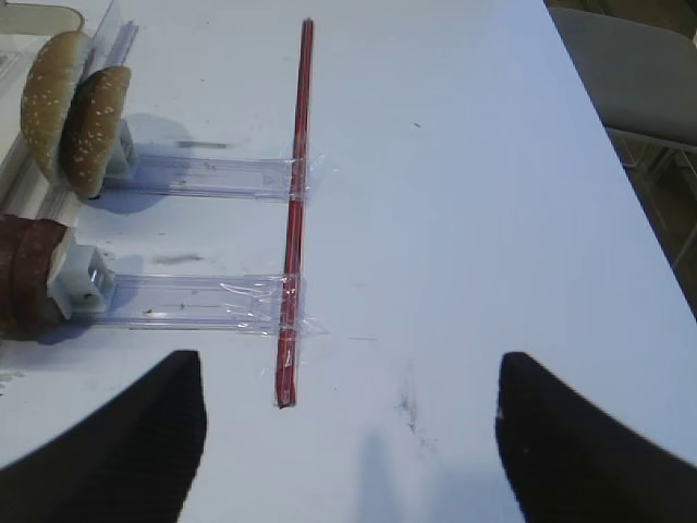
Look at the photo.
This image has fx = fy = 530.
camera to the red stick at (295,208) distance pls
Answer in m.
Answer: About 0.362 m
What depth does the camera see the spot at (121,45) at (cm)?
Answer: About 46.4 cm
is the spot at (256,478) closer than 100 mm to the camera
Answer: No
